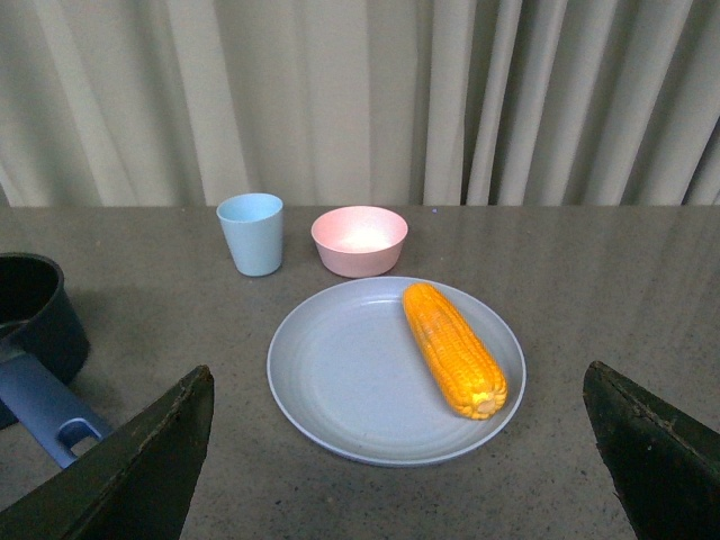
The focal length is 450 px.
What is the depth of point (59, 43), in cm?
58.6
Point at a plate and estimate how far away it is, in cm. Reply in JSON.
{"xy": [351, 381], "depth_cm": 39.8}
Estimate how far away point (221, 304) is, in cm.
50.5
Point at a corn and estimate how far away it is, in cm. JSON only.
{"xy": [468, 376], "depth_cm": 34.7}
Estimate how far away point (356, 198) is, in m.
0.710
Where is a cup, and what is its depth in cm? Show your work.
Pixel: (253, 258)
Edges: (245, 194), (271, 273)
Apparent span = √((271 - 245)² + (273 - 194)²) = 83 px
Physical span ≈ 10.3 cm
Distance from the camera = focal length · physical span / apparent span = 450 · 10.3 / 83 = 55.8 cm
